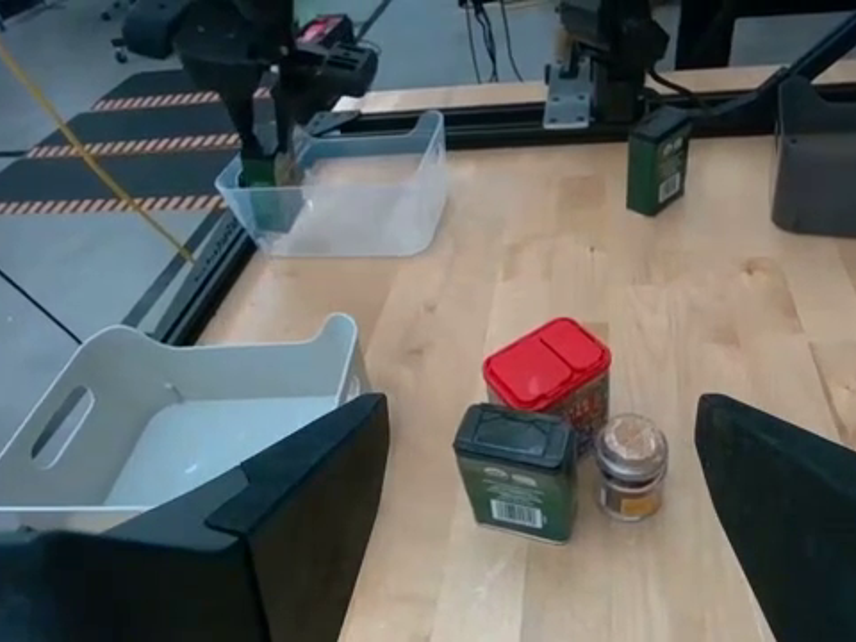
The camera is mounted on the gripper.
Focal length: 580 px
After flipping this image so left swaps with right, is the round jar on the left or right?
left
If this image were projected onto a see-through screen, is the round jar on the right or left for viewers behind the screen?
left
